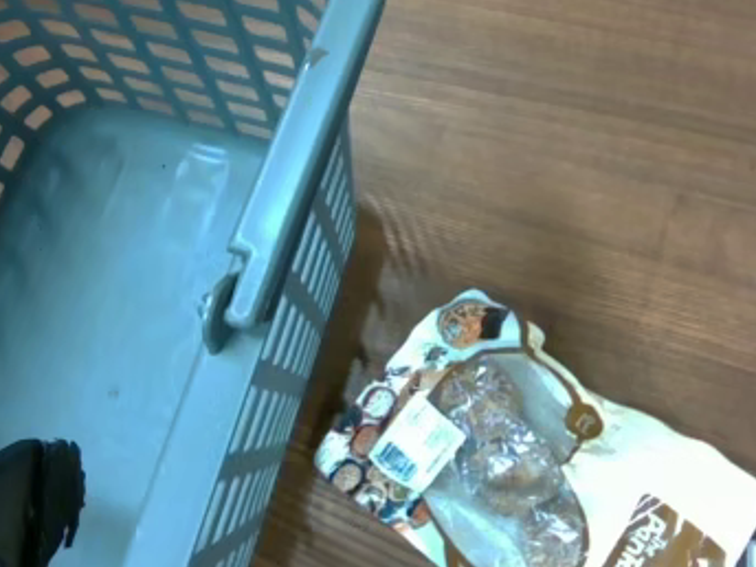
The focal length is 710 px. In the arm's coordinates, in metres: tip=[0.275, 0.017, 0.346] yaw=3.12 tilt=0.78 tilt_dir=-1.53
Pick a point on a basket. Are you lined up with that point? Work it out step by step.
Basket: at (308, 159)
Where the gripper would land if lowered straight down: (449, 469)
Gap right in the picture ≈ -0.035 m
Gap up in the picture ≈ 0.081 m
Picture right, in the arm's axes = (cos(yaw), sin(yaw)) = (cos(3.12), sin(3.12)) = (-1.000, 0.022)
Picture up, in the arm's axes = (-sin(yaw), cos(yaw)) = (-0.022, -1.000)
Move = gap right × picture right + gap up × picture up = -0.035 × (-1.000, 0.022) + 0.081 × (-0.022, -1.000) = (0.033, -0.082) m
Target = tip + move = (0.275, 0.017) + (0.033, -0.082) = (0.308, -0.065) m
Length of the move = √(0.033² + (-0.082)²) = 0.088 m
Lined up (within 0.02 m)? 0.088 ≥ 0.02, so no
